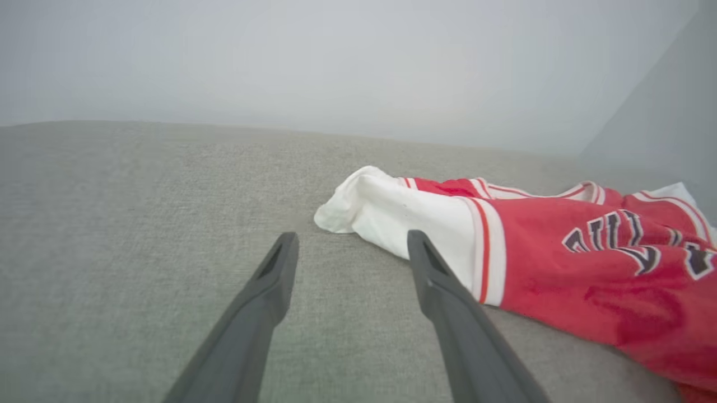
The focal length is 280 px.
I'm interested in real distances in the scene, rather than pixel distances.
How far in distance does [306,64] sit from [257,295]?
0.381m

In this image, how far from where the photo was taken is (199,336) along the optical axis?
0.482 feet

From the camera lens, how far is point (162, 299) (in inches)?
6.23

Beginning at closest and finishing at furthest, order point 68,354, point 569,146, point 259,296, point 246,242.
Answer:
1. point 259,296
2. point 68,354
3. point 246,242
4. point 569,146

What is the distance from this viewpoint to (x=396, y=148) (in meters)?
0.330

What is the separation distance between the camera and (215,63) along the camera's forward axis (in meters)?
0.372

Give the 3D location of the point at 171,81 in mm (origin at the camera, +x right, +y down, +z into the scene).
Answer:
(-256, -157, 380)

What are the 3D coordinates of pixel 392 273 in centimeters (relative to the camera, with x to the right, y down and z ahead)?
(2.6, 5.5, 19.3)

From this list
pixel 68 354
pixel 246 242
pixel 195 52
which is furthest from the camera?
pixel 195 52

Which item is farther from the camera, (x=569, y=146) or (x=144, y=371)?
(x=569, y=146)

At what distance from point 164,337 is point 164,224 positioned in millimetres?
84

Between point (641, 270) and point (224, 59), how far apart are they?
472mm

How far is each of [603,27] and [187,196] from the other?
24.24 inches

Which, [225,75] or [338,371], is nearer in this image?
[338,371]

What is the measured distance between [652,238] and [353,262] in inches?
8.98

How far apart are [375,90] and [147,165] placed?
31.6 cm

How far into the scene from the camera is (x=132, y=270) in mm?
168

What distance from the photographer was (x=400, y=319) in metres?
0.170

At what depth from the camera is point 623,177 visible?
1.239 ft

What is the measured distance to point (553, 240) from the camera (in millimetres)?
191

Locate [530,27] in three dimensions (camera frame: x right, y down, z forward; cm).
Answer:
(25.7, -24.7, 39.7)

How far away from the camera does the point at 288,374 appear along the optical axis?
0.140 m

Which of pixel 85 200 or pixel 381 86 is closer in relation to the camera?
pixel 85 200
